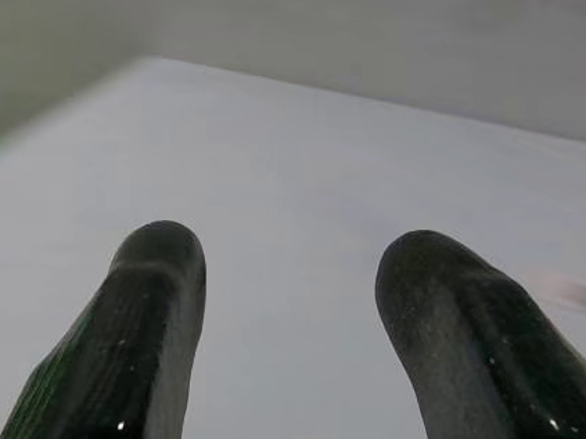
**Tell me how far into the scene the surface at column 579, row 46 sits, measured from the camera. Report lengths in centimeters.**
The surface at column 579, row 46 sits about 82 cm away.

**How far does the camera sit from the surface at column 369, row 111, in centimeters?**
I'd say 79 cm.

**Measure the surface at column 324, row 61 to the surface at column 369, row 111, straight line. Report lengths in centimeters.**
Straight line: 10 cm.

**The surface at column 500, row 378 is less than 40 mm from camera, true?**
nope

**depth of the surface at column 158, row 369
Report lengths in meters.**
It's roughly 0.06 m from the lens.

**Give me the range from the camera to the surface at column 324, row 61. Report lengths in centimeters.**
82 cm from the camera.

